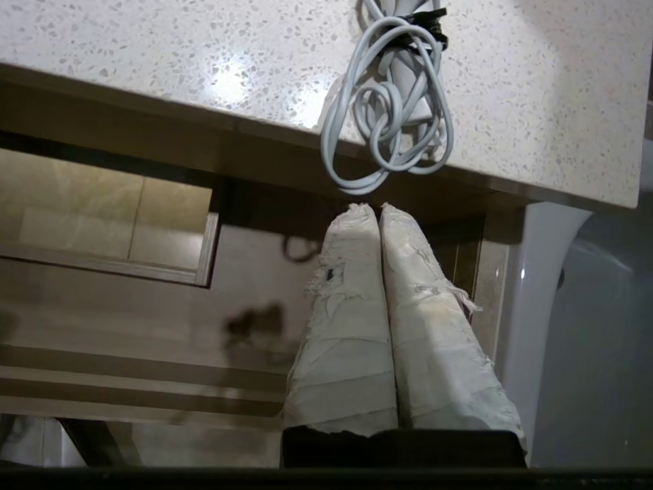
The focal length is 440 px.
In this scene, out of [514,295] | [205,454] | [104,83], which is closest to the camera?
[104,83]

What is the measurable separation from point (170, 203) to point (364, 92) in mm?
641

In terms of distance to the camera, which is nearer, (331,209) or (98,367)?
(98,367)

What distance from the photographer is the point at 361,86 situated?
32.8 cm

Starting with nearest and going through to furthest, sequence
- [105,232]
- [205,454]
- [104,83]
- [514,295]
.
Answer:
[104,83] → [514,295] → [105,232] → [205,454]

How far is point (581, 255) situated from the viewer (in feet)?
3.806

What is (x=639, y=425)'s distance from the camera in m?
1.129

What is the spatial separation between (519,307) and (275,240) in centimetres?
48.4

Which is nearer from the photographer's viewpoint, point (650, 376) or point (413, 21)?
point (413, 21)

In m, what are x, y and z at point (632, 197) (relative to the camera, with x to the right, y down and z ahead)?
(0.299, -0.047, 0.415)

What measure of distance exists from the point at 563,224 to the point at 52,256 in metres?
0.805

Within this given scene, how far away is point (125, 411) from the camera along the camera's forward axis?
2.084 feet

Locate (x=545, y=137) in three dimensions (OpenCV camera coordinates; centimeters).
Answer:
(19.8, -9.7, 38.8)

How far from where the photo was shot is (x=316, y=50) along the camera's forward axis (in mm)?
331

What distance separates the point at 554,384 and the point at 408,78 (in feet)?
3.560

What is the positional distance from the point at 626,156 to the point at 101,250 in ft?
2.745

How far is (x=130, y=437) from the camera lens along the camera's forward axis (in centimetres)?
105.2

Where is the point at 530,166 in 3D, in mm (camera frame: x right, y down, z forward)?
(181, -70, 382)

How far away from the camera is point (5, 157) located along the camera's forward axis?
80.0cm

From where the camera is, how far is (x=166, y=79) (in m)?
0.302

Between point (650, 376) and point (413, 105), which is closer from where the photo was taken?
point (413, 105)

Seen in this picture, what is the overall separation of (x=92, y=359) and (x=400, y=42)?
2.426 ft

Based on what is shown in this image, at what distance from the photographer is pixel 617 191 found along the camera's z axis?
1.348ft
